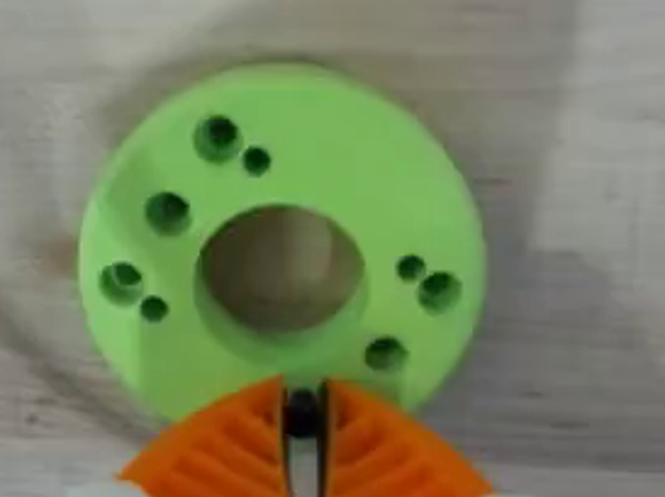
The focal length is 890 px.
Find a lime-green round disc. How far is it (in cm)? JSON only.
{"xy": [281, 137], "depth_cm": 19.7}
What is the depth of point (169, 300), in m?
0.207
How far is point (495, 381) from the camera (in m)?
0.227
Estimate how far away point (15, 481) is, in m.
0.242
